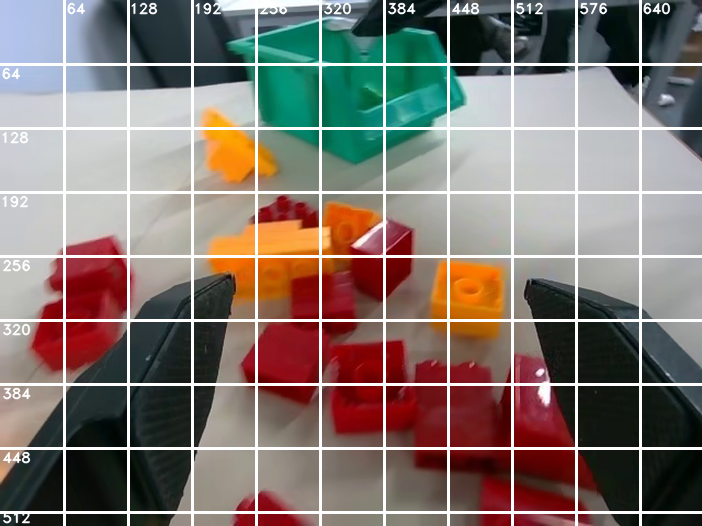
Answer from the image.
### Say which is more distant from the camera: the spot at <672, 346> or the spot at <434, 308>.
the spot at <434, 308>

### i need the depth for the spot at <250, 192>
~0.363m

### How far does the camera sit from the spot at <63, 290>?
~0.230m

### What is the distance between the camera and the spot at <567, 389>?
~0.086m

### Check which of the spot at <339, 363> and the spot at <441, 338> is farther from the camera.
the spot at <441, 338>

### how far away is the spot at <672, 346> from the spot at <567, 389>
~0.024m

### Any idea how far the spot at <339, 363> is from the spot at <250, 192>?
~0.218m

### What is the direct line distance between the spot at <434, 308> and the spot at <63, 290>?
~0.198m

